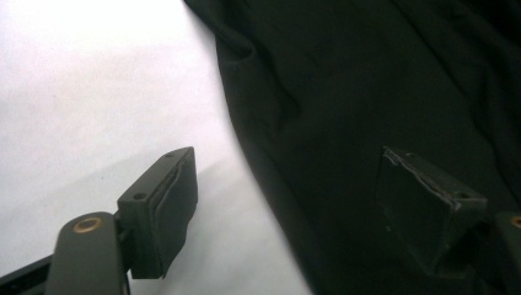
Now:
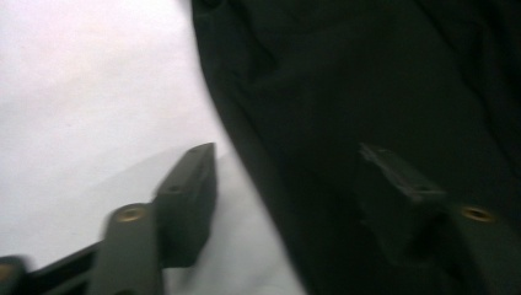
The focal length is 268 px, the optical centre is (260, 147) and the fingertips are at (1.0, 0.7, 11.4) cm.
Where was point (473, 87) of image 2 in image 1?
[480, 128]
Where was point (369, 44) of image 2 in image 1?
[384, 87]
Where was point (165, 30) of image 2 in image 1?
[191, 74]
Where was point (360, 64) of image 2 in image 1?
[377, 107]
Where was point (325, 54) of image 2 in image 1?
[344, 98]
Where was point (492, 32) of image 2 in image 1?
[494, 73]
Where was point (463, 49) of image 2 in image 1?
[470, 90]
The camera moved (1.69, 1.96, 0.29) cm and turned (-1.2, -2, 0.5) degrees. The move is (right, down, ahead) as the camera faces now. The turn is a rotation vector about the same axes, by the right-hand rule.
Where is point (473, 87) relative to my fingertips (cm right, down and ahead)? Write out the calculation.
Same point in image 1: (480, 128)
Lens distortion: small
Without the rotation = (480, 128) rotated by (1.2, 2, -0.5) degrees = (496, 120)
Parallax in y = 120 − 87 = 33 px
Pixels from centre = 120 − 147 = -27 px
Depth = (focal length × move down − pixels from centre × move ahead) / parallax = (268 × 1.96 − (-27) × 0.29) / 33 = (525.28 − (-7.83)) / 33 = 533.11 / 33 = 16.2 cm
Right of the camera = (x − centre x) × depth / focal length = (473 − 260) × 16.2 / 268 = 12.9 cm
Down from the camera = (y − centre y) × depth / focal length = (87 − 147) × 16.2 / 268 = -3.6 cm
From the fingertips = (right, down, depth) − fingertips = (12.9, -3.6, 16.2) − (1.0, 0.7, 11.4) = (11.9, -4.3, 4.8) cm
Would the fingertips close on that exact spot? no
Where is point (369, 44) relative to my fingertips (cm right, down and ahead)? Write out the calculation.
Same point in image 1: (384, 87)
Lens distortion: small
Without the rotation = (384, 87) rotated by (1.2, 2, -0.5) degrees = (396, 79)
Parallax in y = 79 − 44 = 35 px
Pixels from centre = 79 − 147 = -68 px
Depth = (focal length × move down − pixels from centre × move ahead) / parallax = (268 × 1.96 − (-68) × 0.29) / 35 = (525.28 − (-19.72)) / 35 = 545 / 35 = 15.6 cm
Right of the camera = (x − centre x) × depth / focal length = (369 − 260) × 15.6 / 268 = 6.3 cm
Down from the camera = (y − centre y) × depth / focal length = (44 − 147) × 15.6 / 268 = -6.0 cm
From the fingertips = (right, down, depth) − fingertips = (6.3, -6.0, 15.6) − (1.0, 0.7, 11.4) = (5.3, -6.7, 4.2) cm
Would the fingertips close on that exact spot? no
